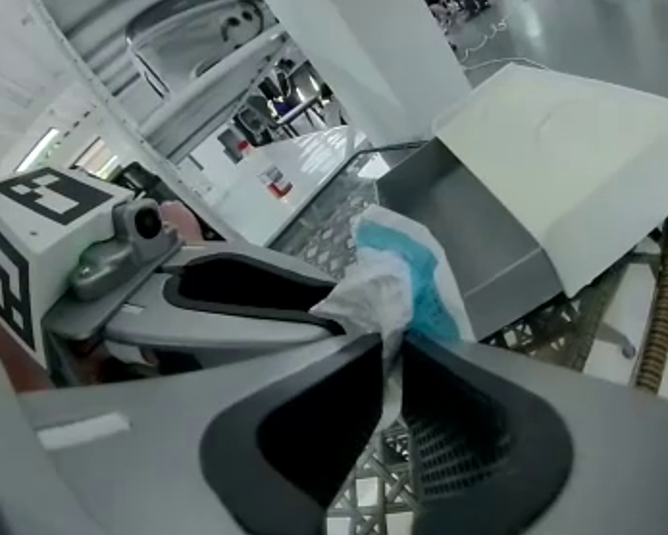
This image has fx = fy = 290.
Depth order question: does pixel column 578, row 322 come after pixel column 326, row 164 going away from the camera?
Answer:
no
Depth order question: does pixel column 493, row 322 come after pixel column 322, row 50 going away from the camera?
Answer:
no
Depth order question: does pixel column 522, row 79 come after pixel column 245, row 201 going away from the camera?
Answer:
no
